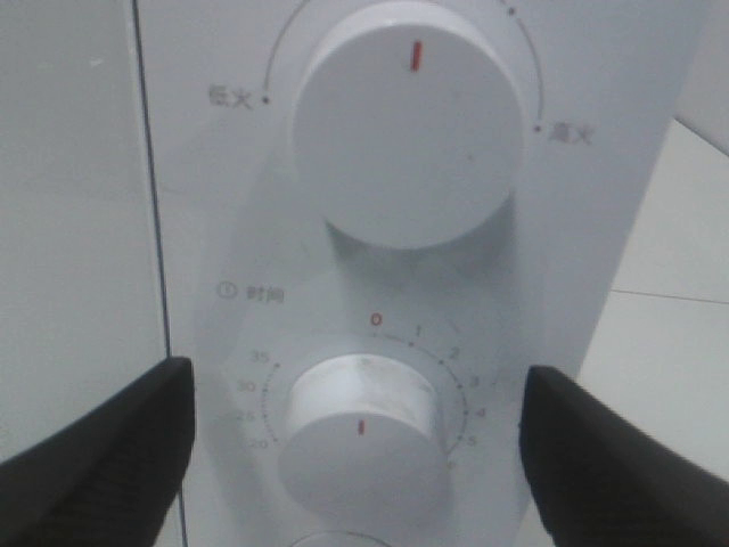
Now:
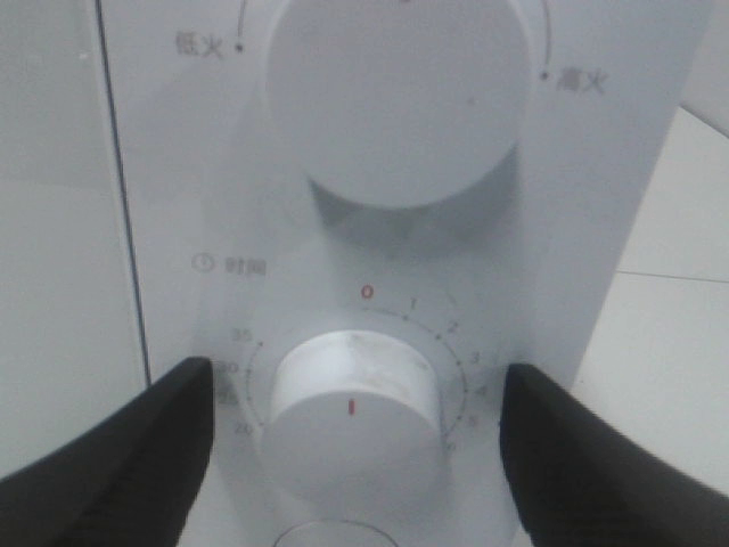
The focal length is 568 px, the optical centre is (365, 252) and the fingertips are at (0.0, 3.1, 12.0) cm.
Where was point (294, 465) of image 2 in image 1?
[306, 480]
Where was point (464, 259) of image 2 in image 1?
[466, 291]
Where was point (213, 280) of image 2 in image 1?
[235, 306]
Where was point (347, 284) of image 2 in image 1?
[358, 312]
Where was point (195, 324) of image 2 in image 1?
[218, 345]
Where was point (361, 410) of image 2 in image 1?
[370, 430]
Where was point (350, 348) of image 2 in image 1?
[359, 371]
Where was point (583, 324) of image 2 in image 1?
[576, 350]
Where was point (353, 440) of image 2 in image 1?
[362, 457]
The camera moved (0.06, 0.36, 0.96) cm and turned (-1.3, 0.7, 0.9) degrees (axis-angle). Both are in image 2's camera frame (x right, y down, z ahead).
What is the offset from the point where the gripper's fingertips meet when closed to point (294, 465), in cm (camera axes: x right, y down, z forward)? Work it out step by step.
Same point in image 1: (306, 480)
Lens distortion: small
Without the rotation = (306, 480) rotated by (1.3, -0.7, -0.9) degrees = (303, 466)
Parallax in x = 303 - 294 = 9 px, too small to triangulate
Depth by eye ≈ 11.2 cm
Right of the camera = (x - centre x) · depth / focal length = (294 - 365) · 11.2 / 568 = -1.4 cm
Down from the camera = (y - centre y) · depth / focal length = (465 - 252) · 11.2 / 568 = 4.2 cm
Offset = (right, down, depth) - fingertips = (-1.4, 4.2, 11.2) - (0.0, 3.1, 12.0) = (-1.4, 1.1, -0.8) cm
Would closing now pinch that exact spot? yes
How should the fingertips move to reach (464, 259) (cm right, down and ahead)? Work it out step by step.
Same point in image 1: (466, 291)
Lens distortion: small
Without the rotation = (466, 291) rotated by (1.3, -0.7, -0.9) degrees = (459, 276)
Parallax in y = 276 - 259 = 17 px
Pixels from centre = 276 - 252 = 24 px
Depth = (focal length · move down - pixels from centre · move ahead) / parallax = (568 · 0.36 - 24 · 0.96) / 17 = (204.48 - 23.04) / 17 = 181.44 / 17 = 10.7 cm
Right of the camera = (x - centre x) · depth / focal length = (464 - 365) · 10.7 / 568 = 1.9 cm
Down from the camera = (y - centre y) · depth / focal length = (259 - 252) · 10.7 / 568 = 0.1 cm
Offset = (right, down, depth) - fingertips = (1.9, 0.1, 10.7) - (0.0, 3.1, 12.0) = (1.9, -3.0, -1.3) cm
Would closing now pinch that exact spot? no
